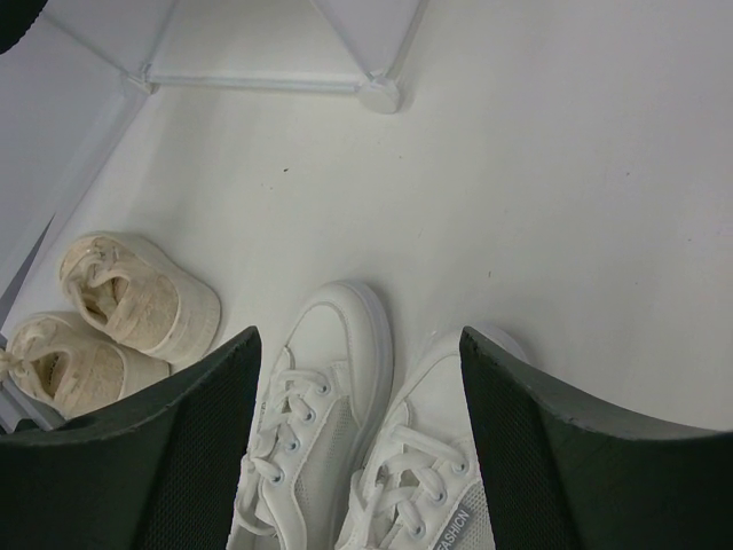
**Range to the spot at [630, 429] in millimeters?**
67

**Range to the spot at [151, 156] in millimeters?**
572

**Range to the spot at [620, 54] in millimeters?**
310

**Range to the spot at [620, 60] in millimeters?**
309

